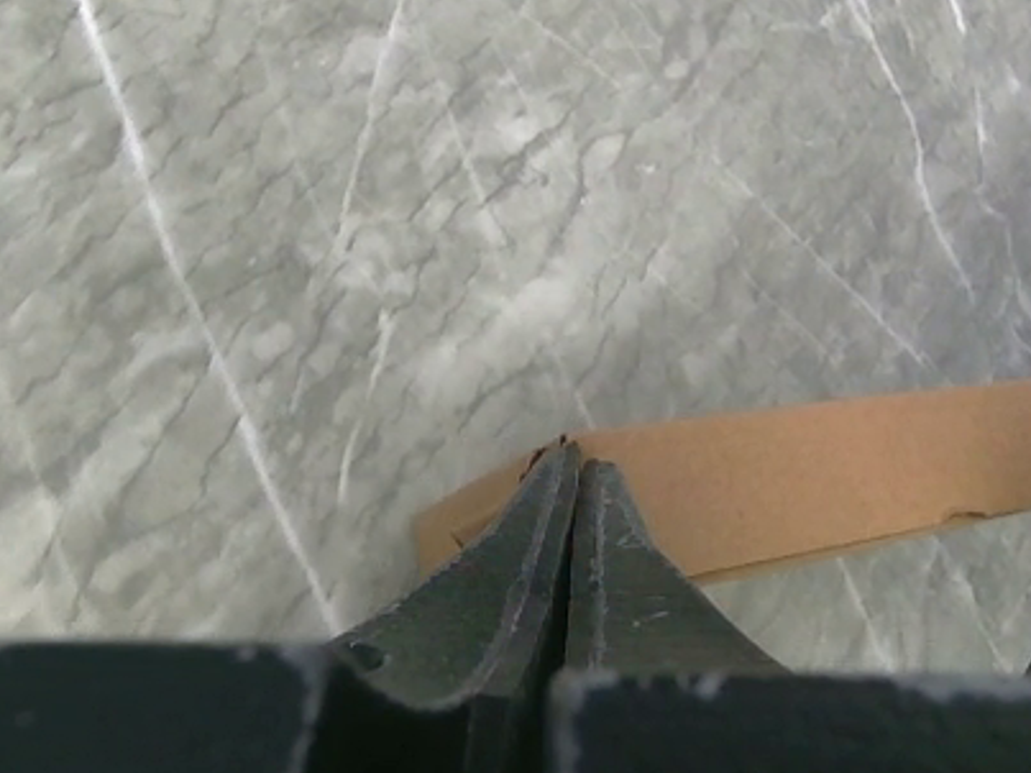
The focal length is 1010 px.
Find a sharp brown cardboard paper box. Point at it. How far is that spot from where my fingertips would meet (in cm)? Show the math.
Where the fingertips would meet: pixel (580, 481), depth ≈ 14.9 cm
Sharp brown cardboard paper box: pixel (740, 495), depth ≈ 16.2 cm
Ahead = object depth − fingertip depth = 16.2 − 14.9 = 1.3 cm
Right of the fingertips ≈ 2.5 cm
Down from the fingertips ≈ 0.4 cm
Total distance = √(ahead² + right² + down²) = √(1.3² + 2.5² + 0.4²) = 2.8 cm
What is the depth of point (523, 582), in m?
0.10
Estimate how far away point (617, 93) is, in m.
0.28
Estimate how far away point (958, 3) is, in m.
0.35
